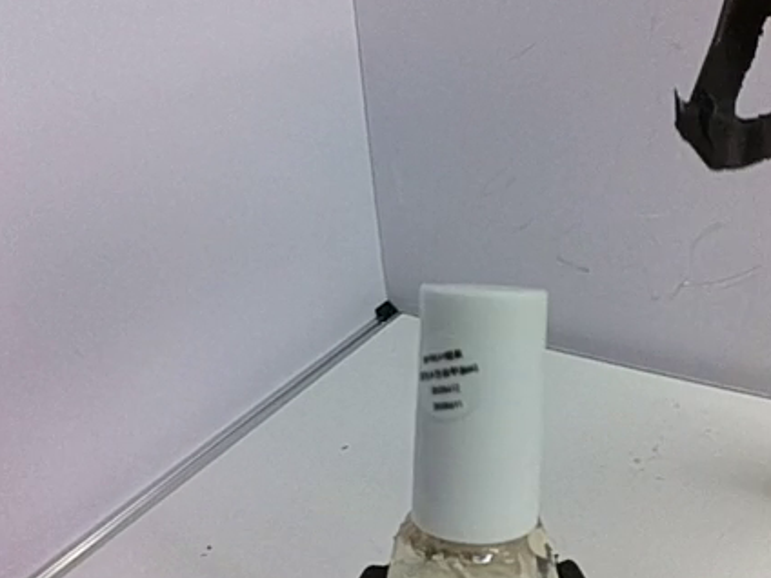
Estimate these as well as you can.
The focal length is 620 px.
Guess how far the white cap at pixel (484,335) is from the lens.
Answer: 7.1 centimetres
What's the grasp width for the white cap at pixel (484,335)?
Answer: 1.5 centimetres
